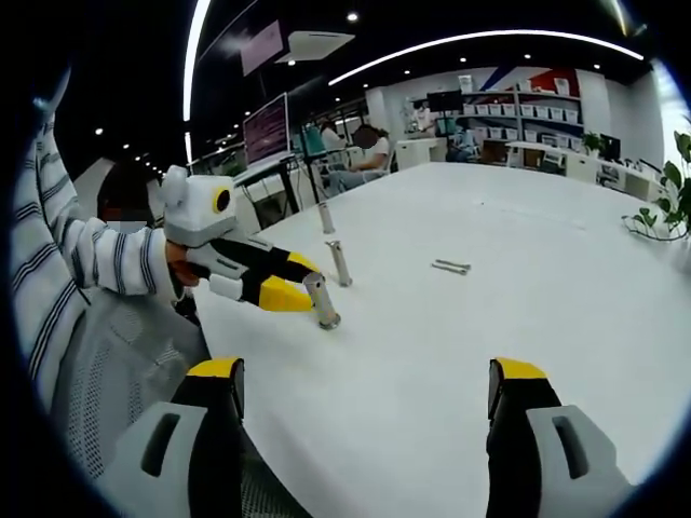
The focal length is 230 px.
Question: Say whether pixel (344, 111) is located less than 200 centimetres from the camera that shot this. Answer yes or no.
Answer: no

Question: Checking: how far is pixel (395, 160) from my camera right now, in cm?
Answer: Looks like 327.4 centimetres.

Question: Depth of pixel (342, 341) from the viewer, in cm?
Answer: Estimated at 22.4 centimetres.

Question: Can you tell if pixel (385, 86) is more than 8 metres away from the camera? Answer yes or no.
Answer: no

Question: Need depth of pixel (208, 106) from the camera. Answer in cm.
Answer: Depth: 314.4 centimetres.

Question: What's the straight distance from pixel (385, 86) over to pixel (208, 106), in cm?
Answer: About 439.3 centimetres, straight-line.

